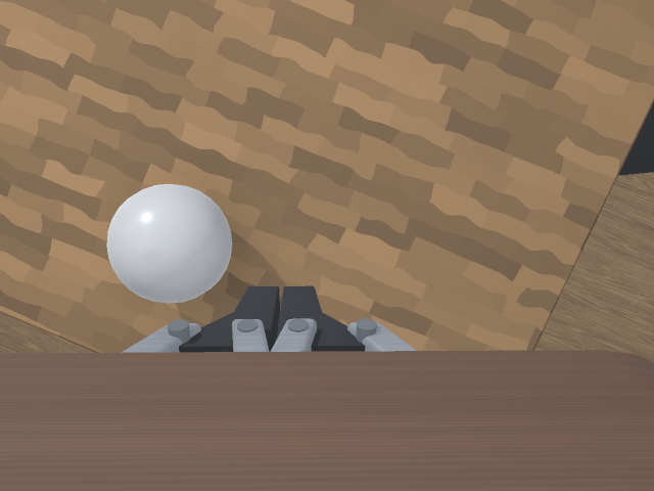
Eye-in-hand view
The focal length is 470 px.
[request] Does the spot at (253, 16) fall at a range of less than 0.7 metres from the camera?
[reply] Yep
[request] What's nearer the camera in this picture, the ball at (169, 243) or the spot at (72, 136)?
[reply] The ball at (169, 243)
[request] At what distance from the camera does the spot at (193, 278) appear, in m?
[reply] Around 0.242 metres
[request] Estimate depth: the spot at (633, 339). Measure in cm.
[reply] Around 97.0 centimetres
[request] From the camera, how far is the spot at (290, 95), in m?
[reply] Around 0.286 metres
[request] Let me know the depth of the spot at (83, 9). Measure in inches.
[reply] Around 11.3 inches
